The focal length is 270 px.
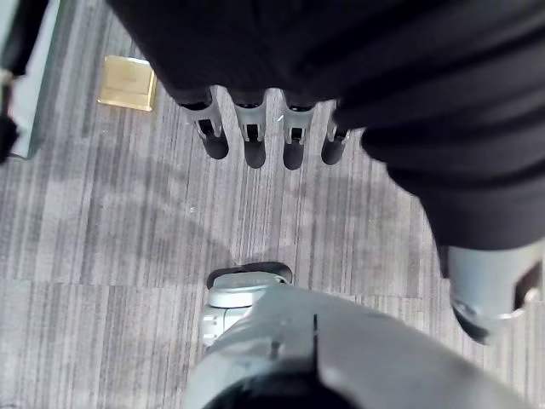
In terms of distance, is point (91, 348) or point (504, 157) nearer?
point (504, 157)

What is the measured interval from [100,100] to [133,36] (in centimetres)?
67.2

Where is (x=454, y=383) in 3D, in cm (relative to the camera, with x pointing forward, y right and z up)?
(11.4, 7.5, -7.0)

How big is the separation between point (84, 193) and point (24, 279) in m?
0.209

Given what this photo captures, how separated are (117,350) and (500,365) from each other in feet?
2.886

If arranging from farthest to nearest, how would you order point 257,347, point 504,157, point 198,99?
point 257,347, point 198,99, point 504,157

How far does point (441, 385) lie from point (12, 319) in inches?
29.56

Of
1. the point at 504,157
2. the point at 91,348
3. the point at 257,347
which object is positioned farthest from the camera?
the point at 91,348

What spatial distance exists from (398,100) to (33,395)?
2.619ft

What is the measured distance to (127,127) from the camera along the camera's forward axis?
1.921ft

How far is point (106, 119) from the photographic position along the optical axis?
0.582 meters

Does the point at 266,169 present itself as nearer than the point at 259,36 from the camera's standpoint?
No

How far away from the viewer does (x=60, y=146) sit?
1.857 ft

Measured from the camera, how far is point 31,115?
1.865 ft

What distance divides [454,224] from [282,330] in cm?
11.0

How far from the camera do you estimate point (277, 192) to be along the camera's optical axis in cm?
60.7

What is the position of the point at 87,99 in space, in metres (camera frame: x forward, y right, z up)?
(0.580, -0.416, 0.261)

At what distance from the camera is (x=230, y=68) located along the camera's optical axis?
3.08 inches

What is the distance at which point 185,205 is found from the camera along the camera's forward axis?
0.590m

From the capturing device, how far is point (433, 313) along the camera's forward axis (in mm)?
629

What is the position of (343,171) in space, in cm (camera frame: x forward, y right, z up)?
(62.0, 15.0, 11.2)

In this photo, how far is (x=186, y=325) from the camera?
1.885 feet

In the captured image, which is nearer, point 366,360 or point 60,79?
point 366,360
